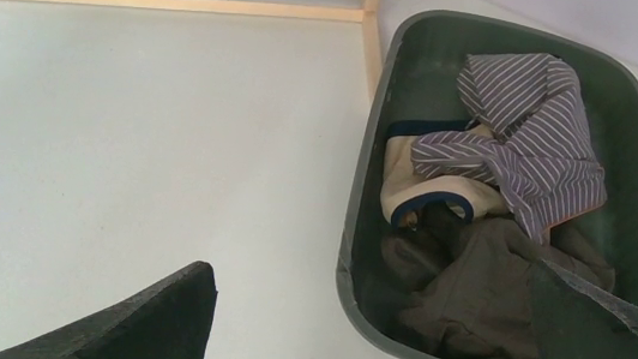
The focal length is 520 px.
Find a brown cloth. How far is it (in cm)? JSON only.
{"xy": [467, 319], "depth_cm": 37.5}
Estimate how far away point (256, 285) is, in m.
0.407
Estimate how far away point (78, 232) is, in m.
0.406
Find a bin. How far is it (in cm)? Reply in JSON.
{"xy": [441, 35], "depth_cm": 51.5}
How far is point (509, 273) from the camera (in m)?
0.371
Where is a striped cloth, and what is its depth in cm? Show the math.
Location: (519, 89)
Edge pixels: (463, 101), (602, 181)
Size in the image = √((602 − 463)² + (181 − 101)²) = 160 px
True size ≈ 14.6 cm
Distance from the camera = focal length × true size / size in the image = 520 × 14.6 / 160 = 47.5 cm
